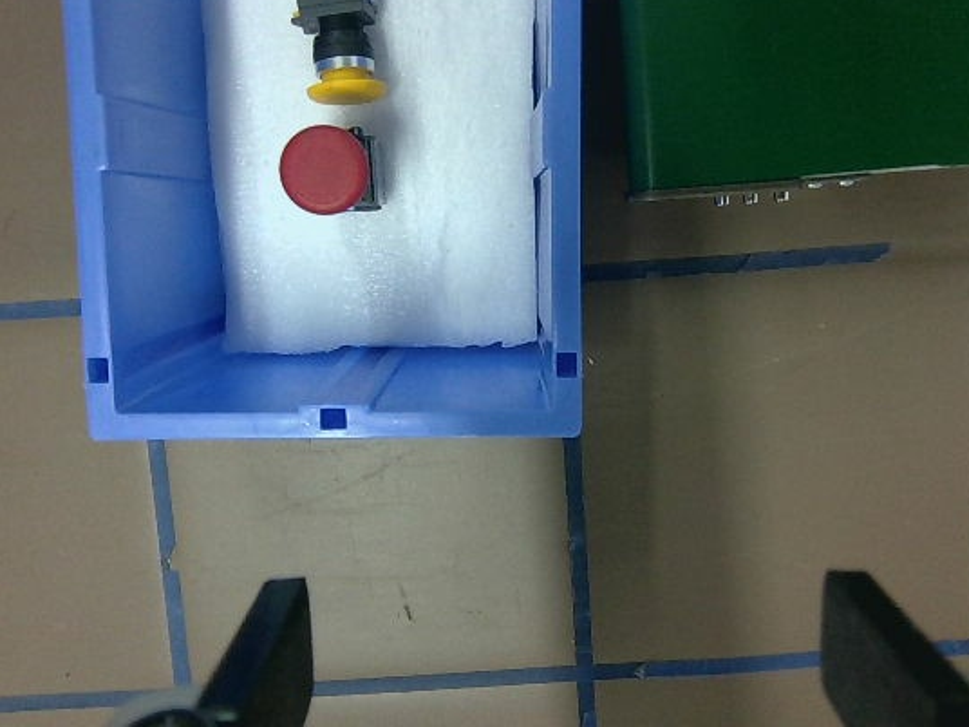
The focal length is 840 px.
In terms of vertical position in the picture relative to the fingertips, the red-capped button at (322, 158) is further up.
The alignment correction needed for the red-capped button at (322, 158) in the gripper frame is 8.8 cm left and 9.3 cm up.
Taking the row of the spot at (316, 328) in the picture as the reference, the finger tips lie below it.
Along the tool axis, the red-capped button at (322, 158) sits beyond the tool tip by 20.9 cm.
